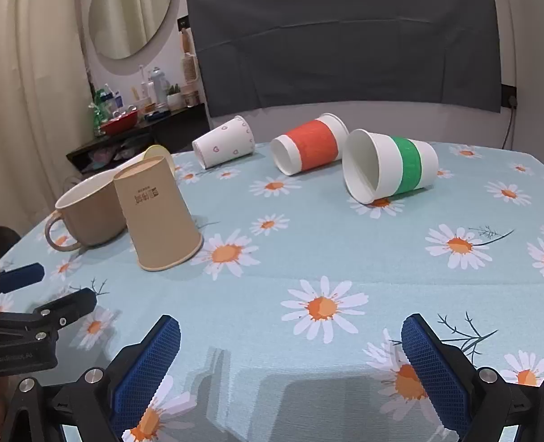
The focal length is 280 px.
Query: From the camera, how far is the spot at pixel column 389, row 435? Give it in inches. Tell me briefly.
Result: That's 3.6 in.
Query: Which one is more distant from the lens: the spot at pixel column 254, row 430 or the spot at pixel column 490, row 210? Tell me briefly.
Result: The spot at pixel column 490, row 210 lies farther out.
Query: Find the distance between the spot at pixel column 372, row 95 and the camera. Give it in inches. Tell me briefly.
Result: The spot at pixel column 372, row 95 sits about 33.8 in away.
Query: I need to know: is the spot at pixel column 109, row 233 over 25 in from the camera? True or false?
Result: False
